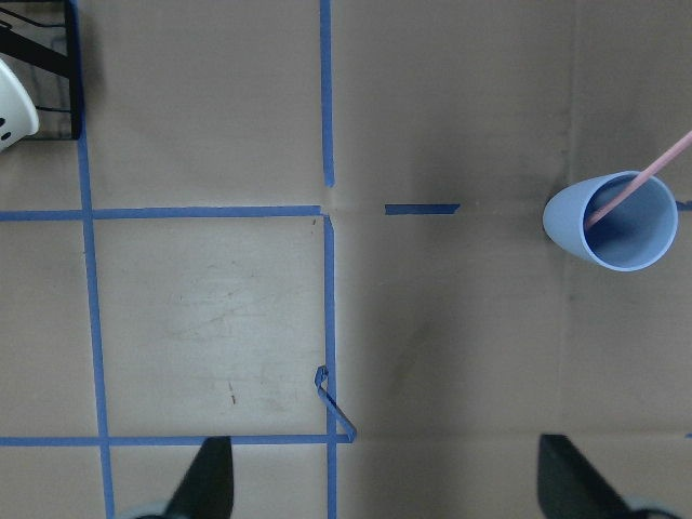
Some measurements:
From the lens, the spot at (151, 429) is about 53 cm away.
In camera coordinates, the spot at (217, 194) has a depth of 49 cm.
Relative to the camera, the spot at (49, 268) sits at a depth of 50 cm.
